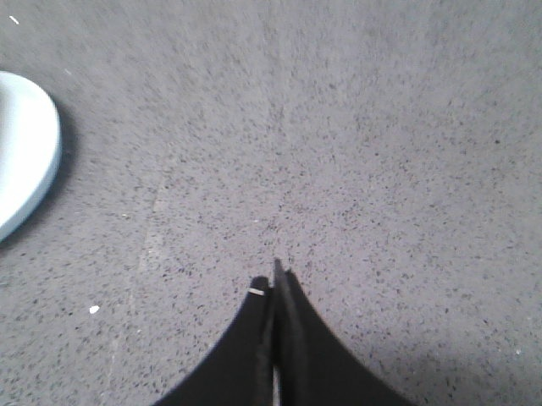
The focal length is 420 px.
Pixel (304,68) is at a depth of 35.4 cm.
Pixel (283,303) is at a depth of 9.5 cm.
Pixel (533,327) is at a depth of 22.8 cm.
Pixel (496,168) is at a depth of 28.4 cm.
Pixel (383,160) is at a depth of 29.6 cm.
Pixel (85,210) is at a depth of 29.5 cm.
